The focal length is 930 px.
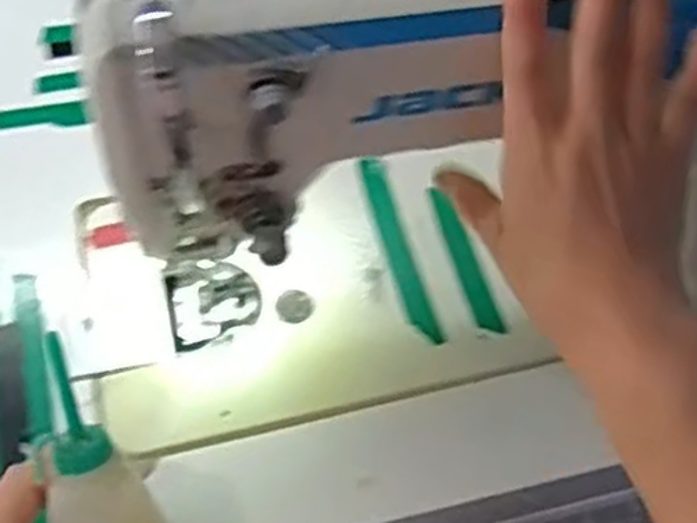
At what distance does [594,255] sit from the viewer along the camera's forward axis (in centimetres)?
35.2

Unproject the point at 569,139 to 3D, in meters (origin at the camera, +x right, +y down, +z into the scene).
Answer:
(0.086, -0.047, 0.358)

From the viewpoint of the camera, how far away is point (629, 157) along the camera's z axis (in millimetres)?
362

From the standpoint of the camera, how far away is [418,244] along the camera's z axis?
1.860 feet

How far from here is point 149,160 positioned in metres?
0.401

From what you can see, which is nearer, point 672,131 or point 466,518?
point 672,131

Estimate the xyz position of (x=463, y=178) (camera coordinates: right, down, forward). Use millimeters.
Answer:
(53, -37, 419)

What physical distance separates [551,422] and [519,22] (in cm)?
21.8

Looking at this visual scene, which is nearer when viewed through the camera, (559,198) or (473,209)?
(559,198)

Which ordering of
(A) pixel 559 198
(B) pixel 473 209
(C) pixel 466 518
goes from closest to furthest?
(A) pixel 559 198
(B) pixel 473 209
(C) pixel 466 518

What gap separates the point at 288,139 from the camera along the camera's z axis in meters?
0.415

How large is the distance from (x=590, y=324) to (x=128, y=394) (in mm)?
265

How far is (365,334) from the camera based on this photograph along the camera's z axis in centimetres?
53.5

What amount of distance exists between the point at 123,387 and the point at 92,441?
5.29 inches

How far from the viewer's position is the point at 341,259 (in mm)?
565

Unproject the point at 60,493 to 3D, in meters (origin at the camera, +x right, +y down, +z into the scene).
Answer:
(-0.115, 0.093, 0.382)

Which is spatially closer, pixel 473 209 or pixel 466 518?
pixel 473 209

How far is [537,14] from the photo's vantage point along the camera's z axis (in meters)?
0.361

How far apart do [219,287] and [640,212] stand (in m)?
0.270

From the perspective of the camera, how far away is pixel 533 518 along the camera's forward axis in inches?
18.38

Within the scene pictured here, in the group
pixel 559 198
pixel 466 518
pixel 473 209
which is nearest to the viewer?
pixel 559 198

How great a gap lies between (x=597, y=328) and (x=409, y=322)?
0.647 ft
